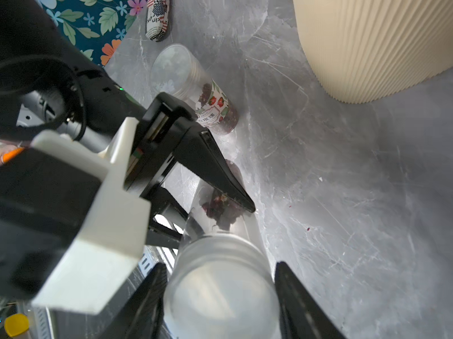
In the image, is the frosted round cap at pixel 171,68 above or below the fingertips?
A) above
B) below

A)

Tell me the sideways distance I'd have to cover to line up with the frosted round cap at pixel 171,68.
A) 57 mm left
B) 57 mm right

A)

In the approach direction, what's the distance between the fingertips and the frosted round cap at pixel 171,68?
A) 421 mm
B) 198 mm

B)

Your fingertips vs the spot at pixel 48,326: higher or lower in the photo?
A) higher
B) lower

A)

